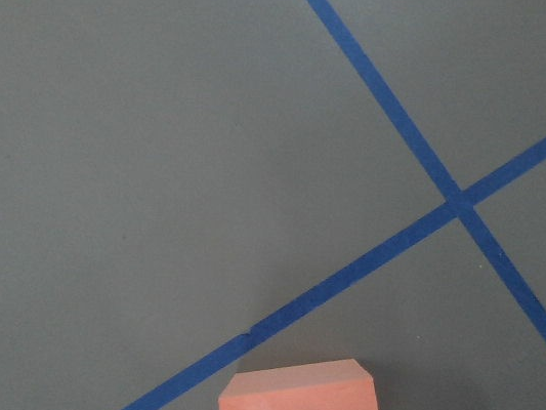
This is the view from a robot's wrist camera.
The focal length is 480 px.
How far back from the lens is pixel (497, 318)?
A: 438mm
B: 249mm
B
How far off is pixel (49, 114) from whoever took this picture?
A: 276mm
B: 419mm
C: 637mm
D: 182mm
A
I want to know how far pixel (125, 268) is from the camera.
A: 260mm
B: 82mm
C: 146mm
A
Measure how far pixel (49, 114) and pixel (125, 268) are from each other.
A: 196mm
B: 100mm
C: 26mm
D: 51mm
B
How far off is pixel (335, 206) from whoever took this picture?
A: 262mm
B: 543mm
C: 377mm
A
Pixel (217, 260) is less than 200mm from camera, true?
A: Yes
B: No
B
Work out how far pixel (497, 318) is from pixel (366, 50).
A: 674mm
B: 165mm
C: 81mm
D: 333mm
B
